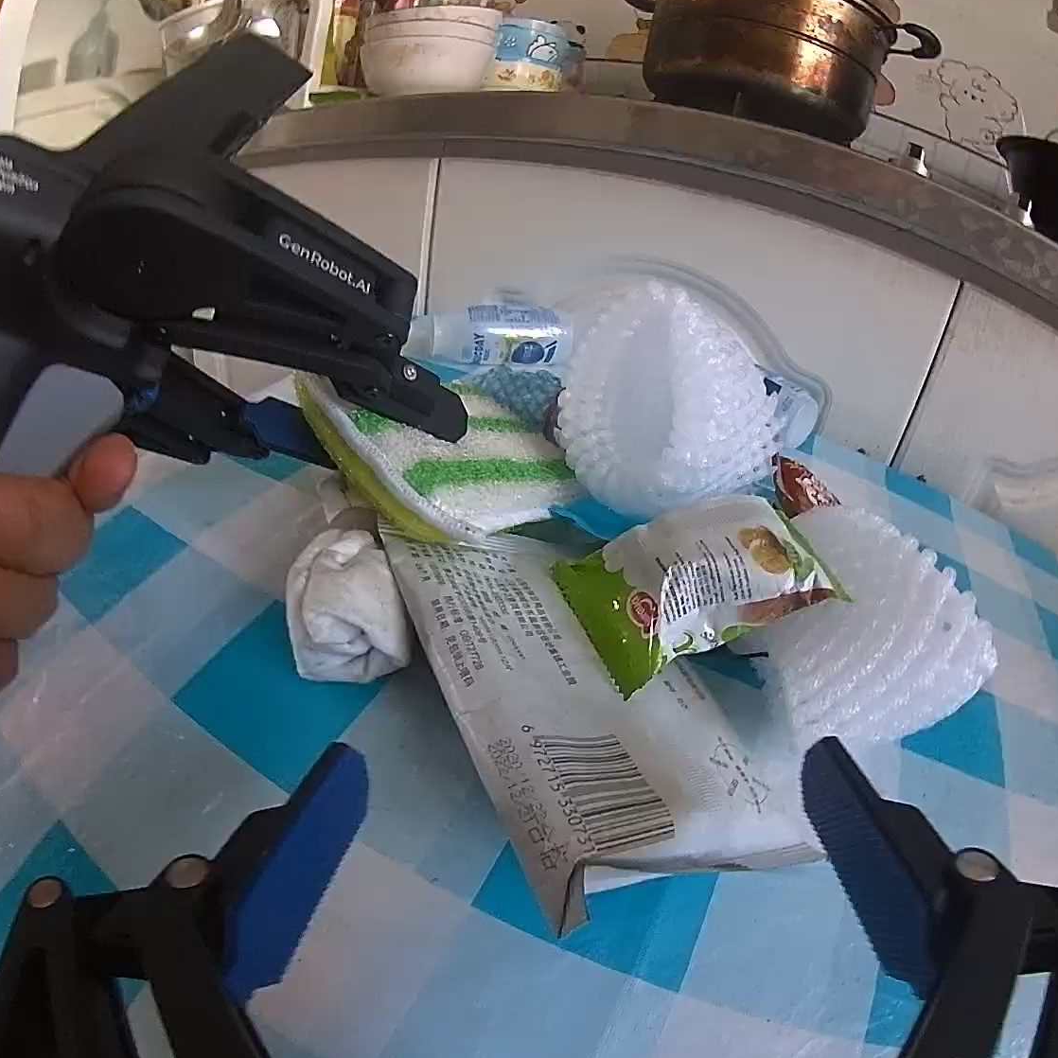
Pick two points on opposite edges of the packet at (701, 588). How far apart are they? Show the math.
Physical span ≈ 4.1 cm
Endpoints: (668, 513), (725, 642)
Span in the image = √((725 − 668)² + (642 − 513)²) = 141 px
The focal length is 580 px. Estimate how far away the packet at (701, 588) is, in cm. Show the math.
Depth = focal length × physical span ÷ span in the image = 580 × 4.1 ÷ 141 = 16.9 cm
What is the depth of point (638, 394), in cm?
20.2
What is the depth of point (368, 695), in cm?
16.8
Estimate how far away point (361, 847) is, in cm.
13.2
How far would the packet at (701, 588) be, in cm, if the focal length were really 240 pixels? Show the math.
Depth = focal length × physical span ÷ span in the image = 240 × 4.1 ÷ 141 = 7.0 cm
